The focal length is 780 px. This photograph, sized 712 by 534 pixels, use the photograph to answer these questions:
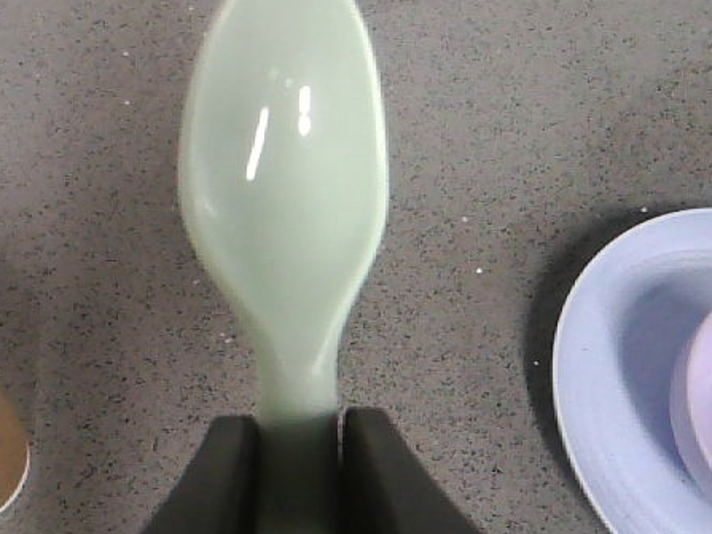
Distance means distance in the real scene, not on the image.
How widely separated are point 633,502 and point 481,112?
0.244 meters

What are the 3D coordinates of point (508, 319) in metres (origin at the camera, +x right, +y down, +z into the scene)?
(0.085, 0.030, 0.445)

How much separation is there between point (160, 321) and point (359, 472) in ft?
1.115

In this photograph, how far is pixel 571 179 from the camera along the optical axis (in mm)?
491

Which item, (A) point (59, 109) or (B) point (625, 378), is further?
(A) point (59, 109)

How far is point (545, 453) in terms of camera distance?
416 mm

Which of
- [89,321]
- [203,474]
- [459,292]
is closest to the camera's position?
[203,474]

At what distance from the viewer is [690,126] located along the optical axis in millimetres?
521

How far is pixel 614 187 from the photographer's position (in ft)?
1.618

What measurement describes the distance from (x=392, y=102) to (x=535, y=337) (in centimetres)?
17.0

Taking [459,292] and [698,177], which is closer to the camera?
[459,292]

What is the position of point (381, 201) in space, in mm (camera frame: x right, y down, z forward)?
(4, -10, 127)

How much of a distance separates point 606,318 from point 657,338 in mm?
33

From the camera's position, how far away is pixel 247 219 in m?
0.118

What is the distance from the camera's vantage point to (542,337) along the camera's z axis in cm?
44.3

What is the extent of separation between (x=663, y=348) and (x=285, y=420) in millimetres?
375

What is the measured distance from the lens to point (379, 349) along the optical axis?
42.9cm

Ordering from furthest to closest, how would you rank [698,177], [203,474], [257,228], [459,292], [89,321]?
[698,177], [459,292], [89,321], [257,228], [203,474]

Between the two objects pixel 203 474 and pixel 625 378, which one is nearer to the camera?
pixel 203 474

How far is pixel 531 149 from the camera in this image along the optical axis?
49.7 centimetres

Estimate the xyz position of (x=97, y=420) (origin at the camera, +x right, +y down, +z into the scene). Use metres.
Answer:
(-0.132, 0.079, 0.396)

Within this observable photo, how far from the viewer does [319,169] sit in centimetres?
12.1

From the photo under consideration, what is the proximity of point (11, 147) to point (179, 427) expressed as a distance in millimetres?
196
